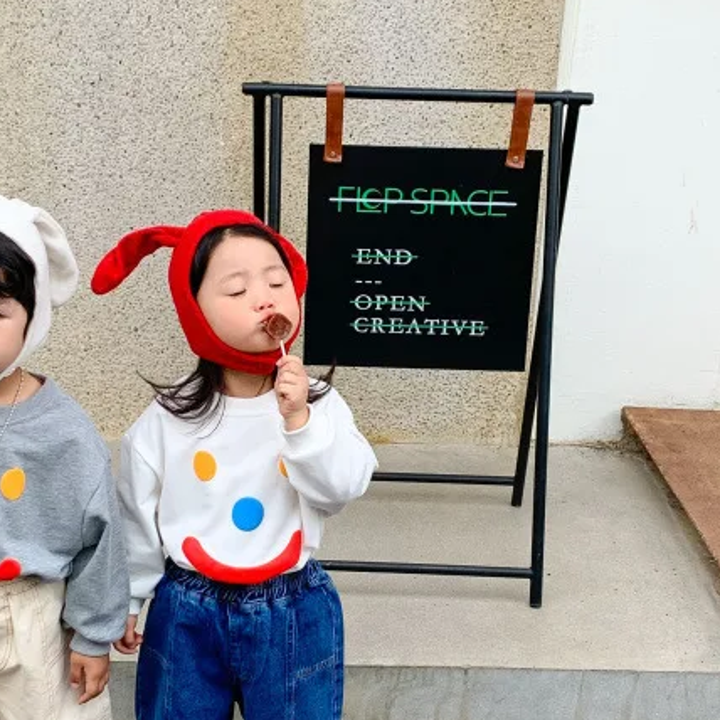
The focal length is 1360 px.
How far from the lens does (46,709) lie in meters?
2.45

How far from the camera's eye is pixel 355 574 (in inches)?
141

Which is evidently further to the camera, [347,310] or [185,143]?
[185,143]

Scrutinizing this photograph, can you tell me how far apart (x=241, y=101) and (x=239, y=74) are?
0.26ft

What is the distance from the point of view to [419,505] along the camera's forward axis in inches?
159

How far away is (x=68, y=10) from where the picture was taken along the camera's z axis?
410 cm

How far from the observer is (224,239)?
94.8 inches

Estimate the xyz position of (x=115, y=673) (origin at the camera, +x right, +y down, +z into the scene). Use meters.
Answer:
(-0.57, 0.73, 3.12)

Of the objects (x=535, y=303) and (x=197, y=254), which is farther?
(x=535, y=303)

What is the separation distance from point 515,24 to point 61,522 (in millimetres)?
2453

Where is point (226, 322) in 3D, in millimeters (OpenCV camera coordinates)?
(-235, -66, 2378)

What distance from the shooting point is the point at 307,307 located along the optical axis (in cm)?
347

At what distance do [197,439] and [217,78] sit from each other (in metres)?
1.98

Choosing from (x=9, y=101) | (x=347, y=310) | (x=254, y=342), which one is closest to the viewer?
(x=254, y=342)

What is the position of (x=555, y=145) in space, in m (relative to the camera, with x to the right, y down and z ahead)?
(0.48, -0.52, 3.33)

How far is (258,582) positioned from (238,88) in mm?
2091

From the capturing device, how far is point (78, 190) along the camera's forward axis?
167 inches

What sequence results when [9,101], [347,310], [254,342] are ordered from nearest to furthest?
[254,342] → [347,310] → [9,101]

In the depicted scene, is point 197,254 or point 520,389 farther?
point 520,389

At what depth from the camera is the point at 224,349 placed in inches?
95.3

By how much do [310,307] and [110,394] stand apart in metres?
1.21

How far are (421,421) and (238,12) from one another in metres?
1.44

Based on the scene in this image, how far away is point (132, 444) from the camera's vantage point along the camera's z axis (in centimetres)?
252
